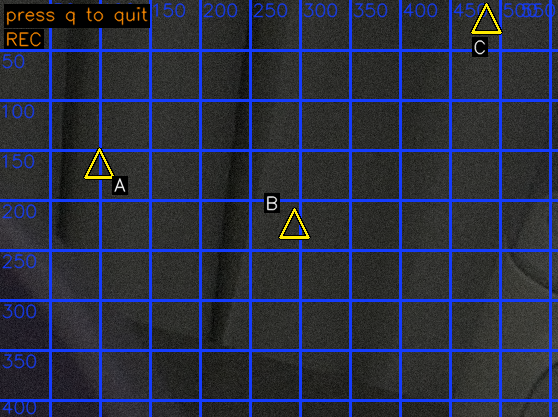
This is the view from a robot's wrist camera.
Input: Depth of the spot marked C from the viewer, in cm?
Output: roughly 67.7 centimeters
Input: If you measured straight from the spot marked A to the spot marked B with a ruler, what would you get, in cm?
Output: roughly 16.2 centimeters
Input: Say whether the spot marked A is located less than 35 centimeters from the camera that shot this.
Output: no
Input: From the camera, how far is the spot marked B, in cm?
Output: roughly 74.0 centimeters
